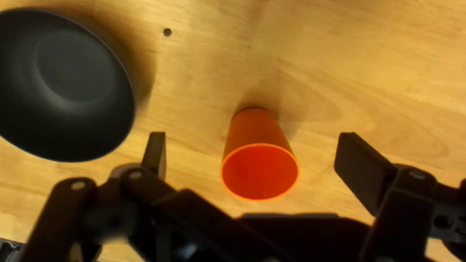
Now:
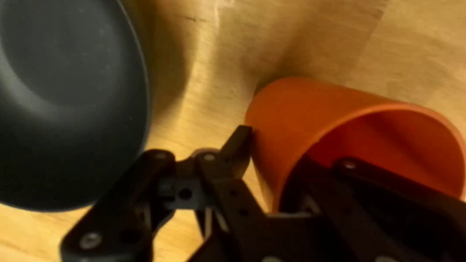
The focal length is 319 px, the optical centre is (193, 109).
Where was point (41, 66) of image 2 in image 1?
[63, 80]
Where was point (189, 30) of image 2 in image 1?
[152, 57]
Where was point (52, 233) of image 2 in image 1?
hidden
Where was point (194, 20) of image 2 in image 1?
[154, 52]
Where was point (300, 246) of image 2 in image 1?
on the gripper
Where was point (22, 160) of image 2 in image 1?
[59, 136]
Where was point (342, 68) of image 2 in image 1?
[236, 74]
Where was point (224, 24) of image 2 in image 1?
[171, 53]
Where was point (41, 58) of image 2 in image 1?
[63, 75]
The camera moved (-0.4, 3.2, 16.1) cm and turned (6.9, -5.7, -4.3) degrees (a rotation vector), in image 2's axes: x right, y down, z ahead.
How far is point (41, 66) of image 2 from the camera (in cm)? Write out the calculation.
In image 1: (63, 80)
Lens distortion: small
Corrected for the turn = (63, 80) rotated by (-6.9, 5.7, 4.3) degrees = (100, 111)
Disparity in x = 100 − 41 = 59 px
Pixels from centre = 100 − 193 = -93 px
Depth = (focal length × move right − pixels from centre × move ahead) ÷ disparity = (319 × (-0.4) − (-93) × 16.1) ÷ 59 = (-127.6 − (-1497.3)) ÷ 59 = 1369.7 ÷ 59 = 23.2 cm
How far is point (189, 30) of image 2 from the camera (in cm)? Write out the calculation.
In image 1: (152, 57)
Lens distortion: small
Corrected for the turn = (152, 57) rotated by (-6.9, 5.7, 4.3) degrees = (187, 94)
Disparity in y = 94 − 30 = 64 px
Pixels from centre = 94 − 109 = -15 px
Depth = (focal length × move down − pixels from centre × move ahead) ÷ disparity = (319 × 3.2 − (-15) × 16.1) ÷ 64 = (1020.8 − (-241.5)) ÷ 64 = 1262.3 ÷ 64 = 19.7 cm
